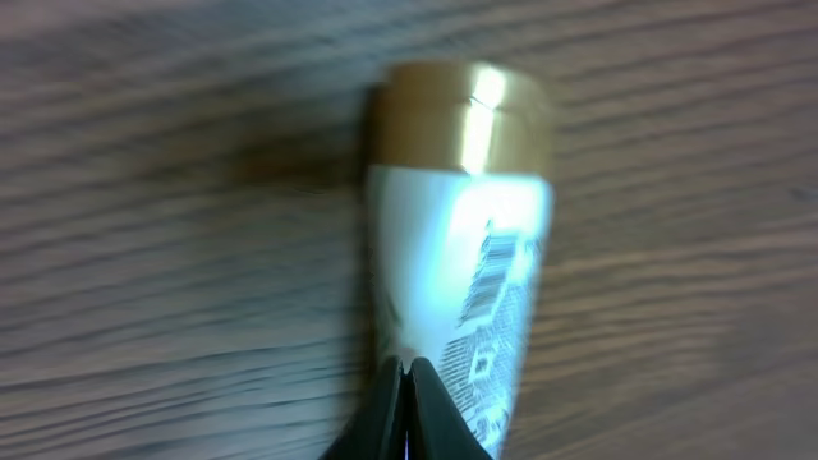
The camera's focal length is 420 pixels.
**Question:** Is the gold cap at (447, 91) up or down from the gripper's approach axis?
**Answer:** up

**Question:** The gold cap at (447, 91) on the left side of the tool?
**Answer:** No

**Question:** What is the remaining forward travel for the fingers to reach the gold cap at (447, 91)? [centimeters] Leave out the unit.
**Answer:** 6.1

